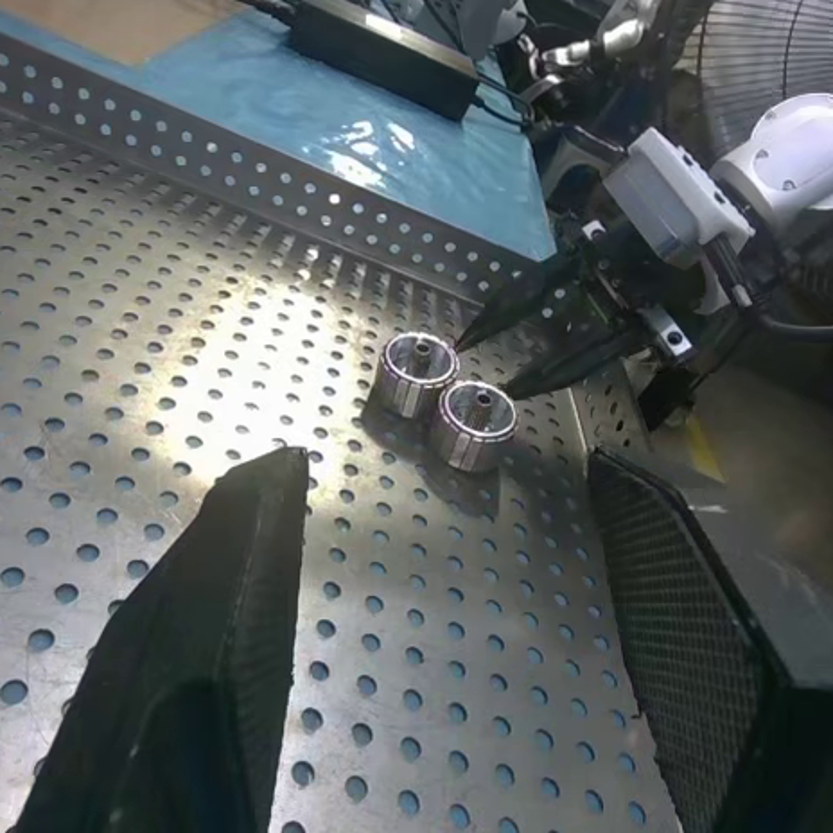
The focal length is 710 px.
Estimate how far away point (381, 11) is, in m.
0.912
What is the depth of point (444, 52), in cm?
72.8
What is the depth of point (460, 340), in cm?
38.2
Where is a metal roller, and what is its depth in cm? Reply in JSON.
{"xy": [474, 420], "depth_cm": 31.5}
